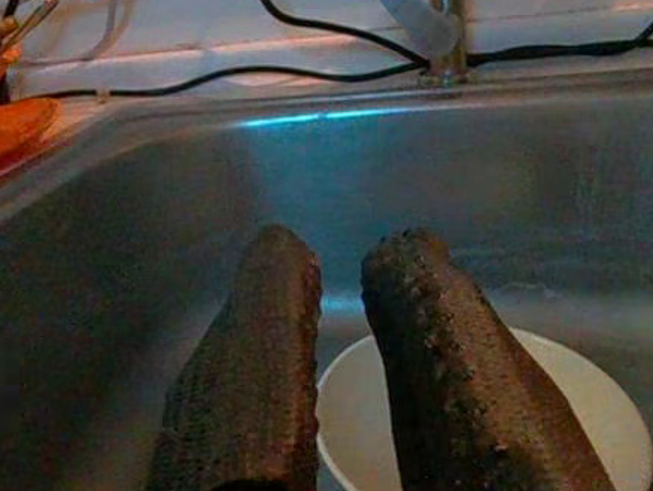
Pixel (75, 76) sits 531 millimeters from the camera.
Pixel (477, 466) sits 62 millimeters from the camera.
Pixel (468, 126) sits 416 millimeters from the camera.
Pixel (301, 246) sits 95 millimeters from the camera.
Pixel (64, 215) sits 349 millimeters from the camera.
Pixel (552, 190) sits 421 millimeters from the camera.
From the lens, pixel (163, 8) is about 510 millimeters away.
